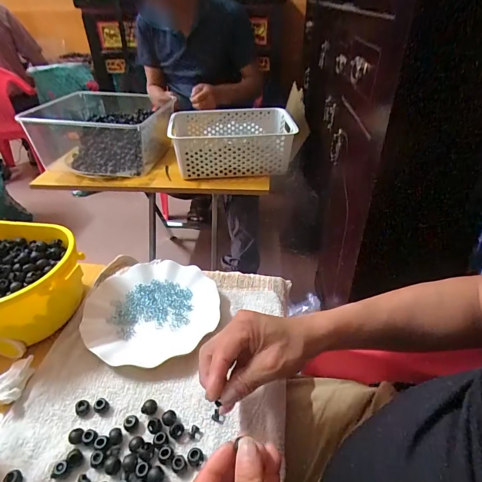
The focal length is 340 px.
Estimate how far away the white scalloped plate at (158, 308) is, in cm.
48.2
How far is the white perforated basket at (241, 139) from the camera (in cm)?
89.6
